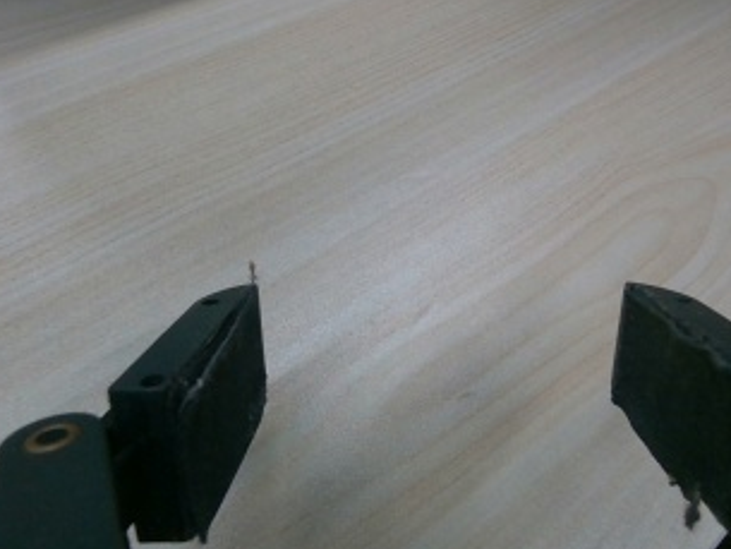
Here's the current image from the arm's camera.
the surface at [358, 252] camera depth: 5.4 inches
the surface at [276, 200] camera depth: 5.6 inches
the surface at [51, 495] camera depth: 2.1 inches
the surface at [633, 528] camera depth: 4.3 inches
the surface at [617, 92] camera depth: 6.9 inches
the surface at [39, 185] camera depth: 5.5 inches
